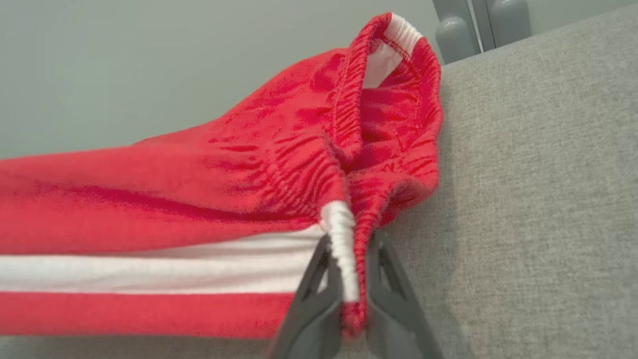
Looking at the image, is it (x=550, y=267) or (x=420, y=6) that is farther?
(x=420, y=6)

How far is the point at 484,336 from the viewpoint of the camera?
117mm

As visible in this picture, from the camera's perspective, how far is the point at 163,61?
553mm

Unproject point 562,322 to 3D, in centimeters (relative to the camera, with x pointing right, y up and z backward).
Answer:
(7.4, -4.3, -10.9)

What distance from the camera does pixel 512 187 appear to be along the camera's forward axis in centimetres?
15.1

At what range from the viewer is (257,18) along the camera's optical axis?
0.486 metres

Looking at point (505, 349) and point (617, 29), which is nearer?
point (505, 349)

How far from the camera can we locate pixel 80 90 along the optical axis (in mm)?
610

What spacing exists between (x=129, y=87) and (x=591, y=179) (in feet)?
2.001

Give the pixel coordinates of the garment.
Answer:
[167,190]

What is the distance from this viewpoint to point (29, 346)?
250mm

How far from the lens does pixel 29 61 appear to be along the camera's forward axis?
1.910ft

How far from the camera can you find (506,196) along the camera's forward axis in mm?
149

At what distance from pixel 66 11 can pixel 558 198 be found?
23.43 inches

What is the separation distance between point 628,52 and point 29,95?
0.760 metres

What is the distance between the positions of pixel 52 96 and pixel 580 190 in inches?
28.52

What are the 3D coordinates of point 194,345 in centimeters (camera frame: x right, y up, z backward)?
(-5.8, -7.7, -17.6)

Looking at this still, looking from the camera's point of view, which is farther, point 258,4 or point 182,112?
point 182,112
